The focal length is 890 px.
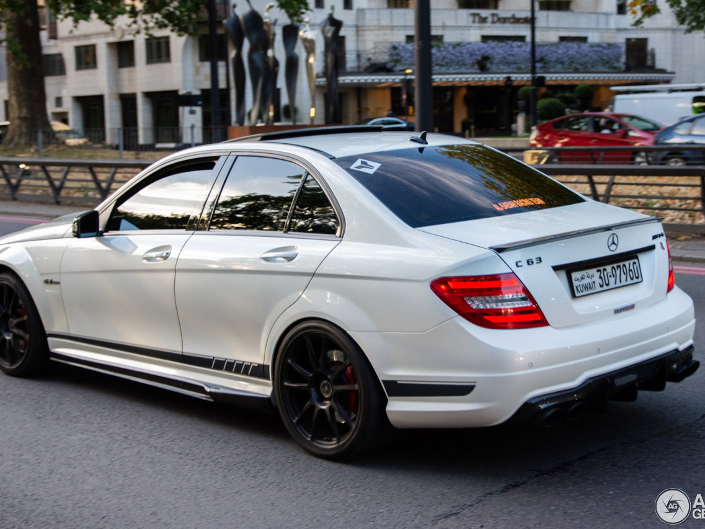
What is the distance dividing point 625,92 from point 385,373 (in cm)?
4252

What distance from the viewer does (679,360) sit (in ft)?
13.8

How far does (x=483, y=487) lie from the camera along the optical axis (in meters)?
3.81

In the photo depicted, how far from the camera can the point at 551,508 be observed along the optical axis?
3.55 m

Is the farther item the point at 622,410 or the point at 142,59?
the point at 142,59

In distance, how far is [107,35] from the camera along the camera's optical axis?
54452mm

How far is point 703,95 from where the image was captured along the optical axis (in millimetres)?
27535

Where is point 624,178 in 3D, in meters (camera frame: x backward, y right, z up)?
(-17.00, 5.22, 1.65)

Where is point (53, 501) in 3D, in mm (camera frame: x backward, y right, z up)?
(-3859, -1303, -1033)

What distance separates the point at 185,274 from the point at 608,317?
2163 mm

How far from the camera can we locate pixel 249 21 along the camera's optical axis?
26.2 m

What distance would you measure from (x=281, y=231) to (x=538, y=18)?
59.9 metres

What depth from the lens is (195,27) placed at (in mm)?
33762

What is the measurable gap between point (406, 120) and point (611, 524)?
40473 mm

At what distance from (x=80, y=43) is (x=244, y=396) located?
56.7 metres

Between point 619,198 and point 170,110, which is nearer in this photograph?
point 619,198

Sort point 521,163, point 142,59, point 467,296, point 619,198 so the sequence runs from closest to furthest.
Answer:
point 467,296 → point 521,163 → point 619,198 → point 142,59

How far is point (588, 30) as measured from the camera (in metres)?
62.2

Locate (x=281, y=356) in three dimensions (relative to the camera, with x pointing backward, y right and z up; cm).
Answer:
(-424, -34, -44)

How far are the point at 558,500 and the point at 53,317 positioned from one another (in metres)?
3.44

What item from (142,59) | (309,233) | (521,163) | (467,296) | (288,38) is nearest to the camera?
(467,296)

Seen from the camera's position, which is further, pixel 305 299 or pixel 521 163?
pixel 521 163

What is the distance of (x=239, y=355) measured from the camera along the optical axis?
14.7 feet
